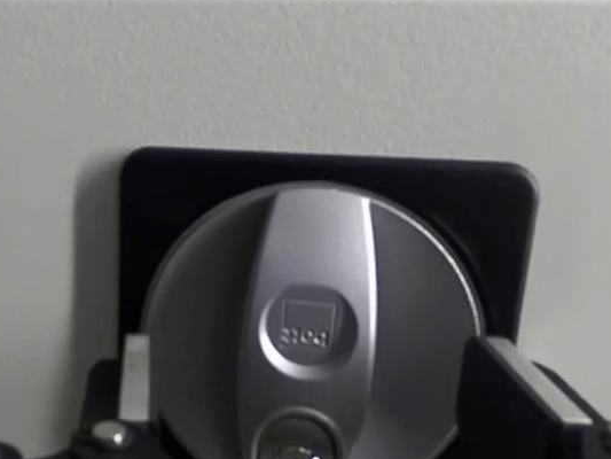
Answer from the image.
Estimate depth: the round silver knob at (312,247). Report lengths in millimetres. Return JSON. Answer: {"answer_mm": 176}
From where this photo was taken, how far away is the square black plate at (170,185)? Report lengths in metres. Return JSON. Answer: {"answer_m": 0.183}
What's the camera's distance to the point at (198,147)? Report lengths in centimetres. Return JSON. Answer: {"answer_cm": 18.6}
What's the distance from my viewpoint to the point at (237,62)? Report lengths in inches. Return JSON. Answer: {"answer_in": 7.2}
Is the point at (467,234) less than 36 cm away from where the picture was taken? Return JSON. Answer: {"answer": true}
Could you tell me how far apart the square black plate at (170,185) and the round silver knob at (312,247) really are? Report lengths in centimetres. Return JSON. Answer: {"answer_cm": 3.7}
